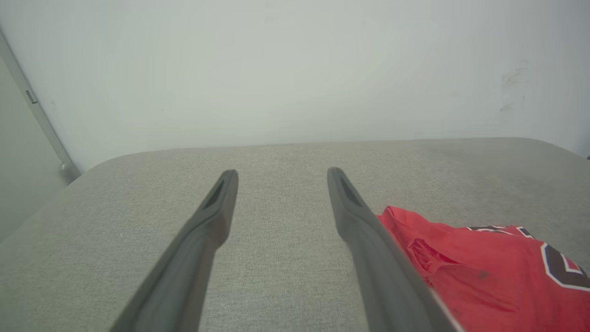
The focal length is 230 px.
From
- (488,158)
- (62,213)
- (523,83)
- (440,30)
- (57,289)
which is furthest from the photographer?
(523,83)

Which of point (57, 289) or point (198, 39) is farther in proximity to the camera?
point (198, 39)

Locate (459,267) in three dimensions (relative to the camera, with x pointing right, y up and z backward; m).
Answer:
(0.133, -0.087, -0.175)

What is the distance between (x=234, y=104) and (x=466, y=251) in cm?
60.2

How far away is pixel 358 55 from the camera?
60.2cm

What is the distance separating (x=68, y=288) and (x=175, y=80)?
20.55 inches

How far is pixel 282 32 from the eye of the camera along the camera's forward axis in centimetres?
56.3

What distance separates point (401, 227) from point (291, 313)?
0.453 ft

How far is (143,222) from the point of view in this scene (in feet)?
0.992

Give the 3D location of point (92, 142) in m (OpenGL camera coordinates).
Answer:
(-0.627, 0.051, -0.685)

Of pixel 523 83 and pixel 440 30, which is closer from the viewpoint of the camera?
pixel 440 30

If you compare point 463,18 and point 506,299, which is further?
point 463,18

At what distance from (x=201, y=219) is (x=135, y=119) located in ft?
2.415

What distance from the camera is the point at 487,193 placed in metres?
0.337

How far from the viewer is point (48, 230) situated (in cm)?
30.2

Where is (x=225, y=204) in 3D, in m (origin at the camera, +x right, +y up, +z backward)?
(-0.025, -0.017, -0.083)

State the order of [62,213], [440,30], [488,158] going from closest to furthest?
1. [62,213]
2. [488,158]
3. [440,30]

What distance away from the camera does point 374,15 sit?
0.556 m

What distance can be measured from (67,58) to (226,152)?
1.693 ft

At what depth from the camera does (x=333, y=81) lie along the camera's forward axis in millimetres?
632

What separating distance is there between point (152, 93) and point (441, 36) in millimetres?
802

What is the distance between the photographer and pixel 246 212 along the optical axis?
312 millimetres

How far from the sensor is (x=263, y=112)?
0.664 meters
